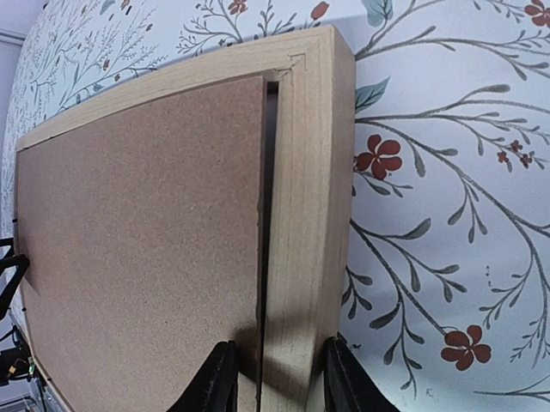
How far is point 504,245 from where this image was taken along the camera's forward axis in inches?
2.93

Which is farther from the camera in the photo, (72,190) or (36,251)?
(36,251)

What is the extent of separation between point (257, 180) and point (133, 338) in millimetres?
119

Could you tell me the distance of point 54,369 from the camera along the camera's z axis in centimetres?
25.1

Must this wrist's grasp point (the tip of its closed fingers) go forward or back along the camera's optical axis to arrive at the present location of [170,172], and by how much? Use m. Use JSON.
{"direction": "forward", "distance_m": 0.022}

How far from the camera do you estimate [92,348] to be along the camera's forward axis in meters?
0.175

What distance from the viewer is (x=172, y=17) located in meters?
0.151

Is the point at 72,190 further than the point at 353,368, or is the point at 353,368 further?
the point at 72,190

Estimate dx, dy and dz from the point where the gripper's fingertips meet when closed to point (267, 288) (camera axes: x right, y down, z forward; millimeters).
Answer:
(-4, -25, 0)

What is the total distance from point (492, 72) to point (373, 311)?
9.5 centimetres

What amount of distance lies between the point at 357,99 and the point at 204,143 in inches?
2.29

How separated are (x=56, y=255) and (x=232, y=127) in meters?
0.211

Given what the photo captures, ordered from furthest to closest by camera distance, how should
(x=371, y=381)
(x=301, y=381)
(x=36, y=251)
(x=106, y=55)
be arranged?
(x=36, y=251) > (x=106, y=55) > (x=301, y=381) > (x=371, y=381)

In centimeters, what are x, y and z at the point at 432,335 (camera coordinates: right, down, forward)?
(5.5, 4.6, 8.6)

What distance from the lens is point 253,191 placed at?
9.4 centimetres

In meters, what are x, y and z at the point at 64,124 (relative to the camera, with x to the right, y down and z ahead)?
(-0.167, -0.064, 0.183)

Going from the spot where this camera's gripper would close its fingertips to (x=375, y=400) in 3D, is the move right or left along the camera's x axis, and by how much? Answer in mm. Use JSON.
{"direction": "right", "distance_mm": 22}

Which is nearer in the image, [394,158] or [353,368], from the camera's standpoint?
[353,368]

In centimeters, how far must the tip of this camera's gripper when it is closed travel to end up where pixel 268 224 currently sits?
4.6

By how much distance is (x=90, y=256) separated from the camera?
0.160 meters

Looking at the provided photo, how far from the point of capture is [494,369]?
73 millimetres

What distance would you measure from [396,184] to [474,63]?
53 mm

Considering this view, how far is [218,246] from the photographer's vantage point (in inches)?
4.05

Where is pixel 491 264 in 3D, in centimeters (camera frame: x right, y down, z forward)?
(7.0, 2.0, 7.7)

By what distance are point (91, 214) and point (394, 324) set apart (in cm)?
17.2

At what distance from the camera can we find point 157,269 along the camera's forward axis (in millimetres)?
122

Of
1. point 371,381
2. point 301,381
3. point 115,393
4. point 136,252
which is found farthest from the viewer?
point 115,393
